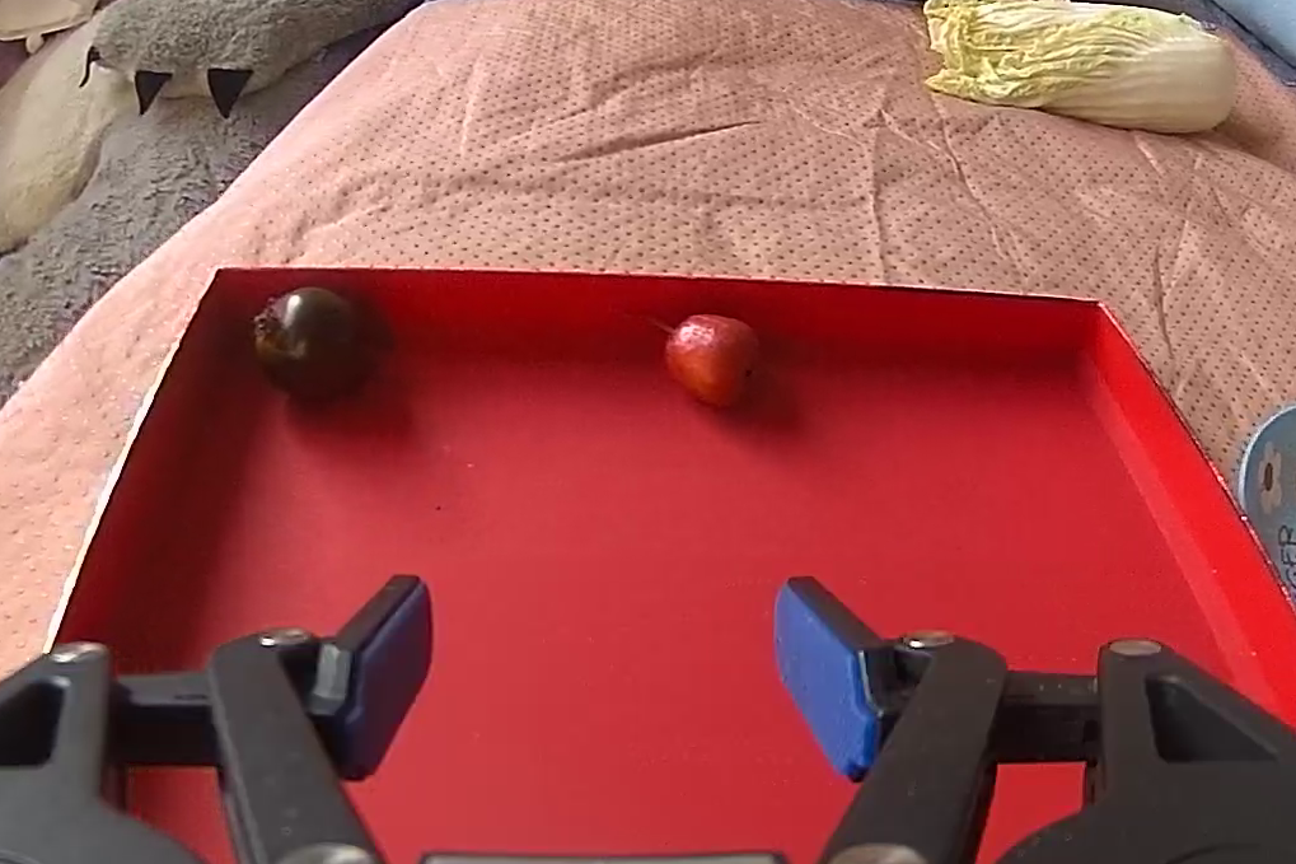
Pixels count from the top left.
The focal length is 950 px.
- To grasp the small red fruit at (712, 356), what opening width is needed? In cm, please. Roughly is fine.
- approx. 3 cm
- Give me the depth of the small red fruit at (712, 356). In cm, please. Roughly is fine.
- approx. 31 cm
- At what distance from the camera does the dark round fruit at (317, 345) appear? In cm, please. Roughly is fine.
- approx. 29 cm
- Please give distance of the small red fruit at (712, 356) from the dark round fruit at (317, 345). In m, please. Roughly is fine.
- approx. 0.13 m
